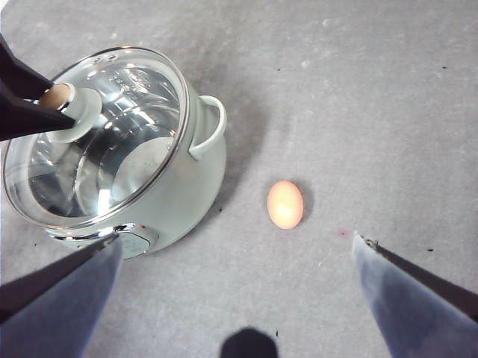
(1) For someone standing across from the camera and looking straight back at it, is the egg @ column 284, row 198 to the left or right of the lid @ column 62, row 184?
Solution: left
(2) If the robot grabbed at the view's centre and missed the lid @ column 62, row 184, which way should the next attempt move, left or right?
Solution: left
